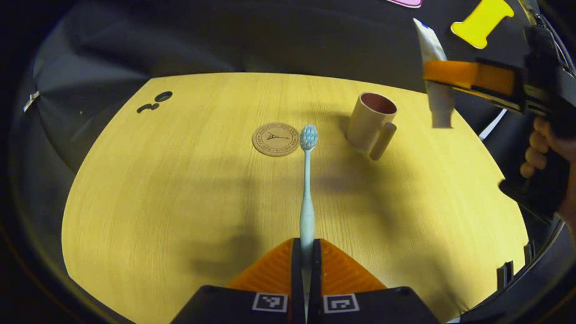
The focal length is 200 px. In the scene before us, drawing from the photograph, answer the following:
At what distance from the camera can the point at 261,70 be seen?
53.4 centimetres

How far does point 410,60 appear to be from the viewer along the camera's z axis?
0.445 metres

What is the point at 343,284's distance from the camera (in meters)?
0.075

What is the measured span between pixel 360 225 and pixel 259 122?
29.1 cm

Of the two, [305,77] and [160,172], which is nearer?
[160,172]

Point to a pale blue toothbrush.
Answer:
[306, 188]

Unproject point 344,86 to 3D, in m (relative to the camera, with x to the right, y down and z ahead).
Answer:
(0.168, -0.259, 0.547)

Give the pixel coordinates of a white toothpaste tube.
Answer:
(429,47)

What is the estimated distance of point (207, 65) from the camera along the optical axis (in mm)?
488

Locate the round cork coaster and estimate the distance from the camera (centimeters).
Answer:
(276, 140), 36.9 centimeters

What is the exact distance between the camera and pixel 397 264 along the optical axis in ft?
0.729

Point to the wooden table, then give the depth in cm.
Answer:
(172, 206), 25.9 cm

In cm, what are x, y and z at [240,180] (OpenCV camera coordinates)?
(-7.4, 3.2, 30.4)

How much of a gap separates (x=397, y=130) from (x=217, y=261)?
468mm

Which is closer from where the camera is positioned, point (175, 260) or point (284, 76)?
point (175, 260)

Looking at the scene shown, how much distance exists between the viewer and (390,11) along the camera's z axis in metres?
0.308

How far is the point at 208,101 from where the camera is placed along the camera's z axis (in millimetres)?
443

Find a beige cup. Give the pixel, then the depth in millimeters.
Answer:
(371, 119), 317 millimeters

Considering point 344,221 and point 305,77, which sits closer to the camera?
point 344,221

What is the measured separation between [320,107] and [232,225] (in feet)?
1.157

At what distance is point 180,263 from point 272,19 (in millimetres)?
563

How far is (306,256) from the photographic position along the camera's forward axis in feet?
0.378
